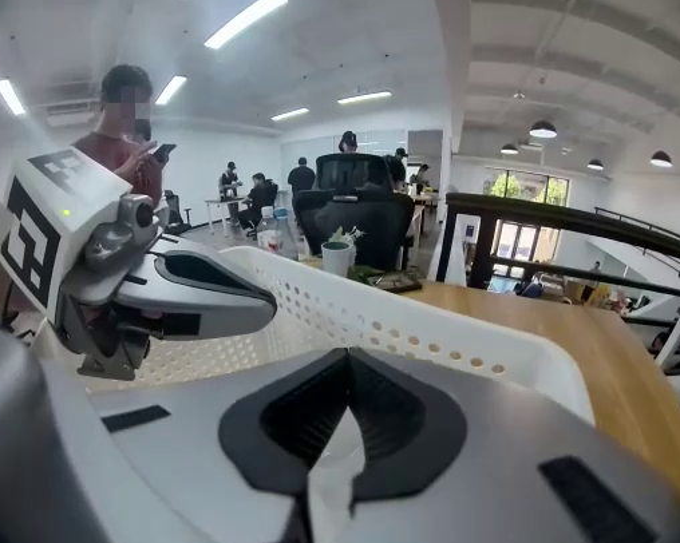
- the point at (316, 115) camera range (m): 4.4
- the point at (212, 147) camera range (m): 4.0
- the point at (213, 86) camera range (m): 3.0
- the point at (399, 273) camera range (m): 0.6
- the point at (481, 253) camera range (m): 0.7
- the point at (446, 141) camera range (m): 3.6
